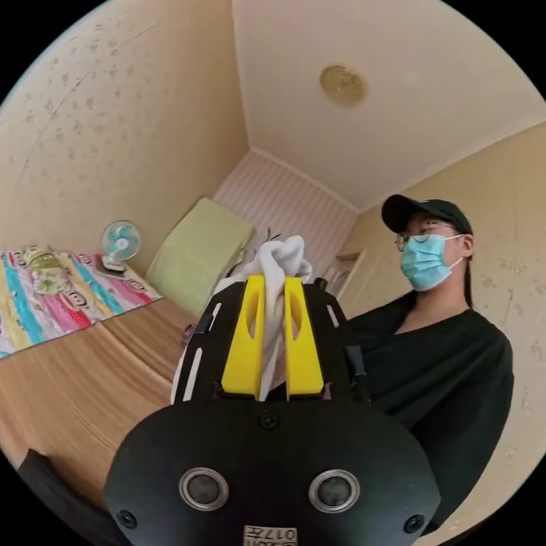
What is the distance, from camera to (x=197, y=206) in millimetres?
2490

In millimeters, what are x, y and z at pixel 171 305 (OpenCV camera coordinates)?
(-905, 281, 1453)

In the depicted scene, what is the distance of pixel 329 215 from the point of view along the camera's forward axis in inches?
118.83

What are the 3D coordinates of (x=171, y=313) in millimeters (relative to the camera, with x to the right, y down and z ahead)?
(-847, 326, 1351)

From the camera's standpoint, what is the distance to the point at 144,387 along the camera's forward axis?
2.002ft

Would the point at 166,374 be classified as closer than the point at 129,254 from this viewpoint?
Yes

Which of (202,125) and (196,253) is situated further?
(196,253)

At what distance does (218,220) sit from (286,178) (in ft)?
4.691

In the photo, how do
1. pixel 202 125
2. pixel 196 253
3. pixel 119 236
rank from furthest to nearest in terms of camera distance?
pixel 196 253 > pixel 202 125 > pixel 119 236

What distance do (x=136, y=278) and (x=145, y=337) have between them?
2.747 ft

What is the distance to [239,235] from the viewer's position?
8.429ft

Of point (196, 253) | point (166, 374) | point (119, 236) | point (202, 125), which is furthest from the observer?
point (196, 253)

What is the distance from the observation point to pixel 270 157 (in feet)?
9.490

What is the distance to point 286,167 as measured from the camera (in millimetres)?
2943

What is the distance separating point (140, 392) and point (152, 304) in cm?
85.8

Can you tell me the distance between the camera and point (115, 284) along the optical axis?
1159 millimetres

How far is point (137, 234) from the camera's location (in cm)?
133.6

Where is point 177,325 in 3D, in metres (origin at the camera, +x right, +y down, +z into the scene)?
(-0.738, 0.397, 1.256)

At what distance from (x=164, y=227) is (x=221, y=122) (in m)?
1.570

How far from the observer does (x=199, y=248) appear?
243.9 centimetres

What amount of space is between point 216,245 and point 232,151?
1.586 meters

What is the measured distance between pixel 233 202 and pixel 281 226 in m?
0.903

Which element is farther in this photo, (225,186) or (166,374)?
(225,186)
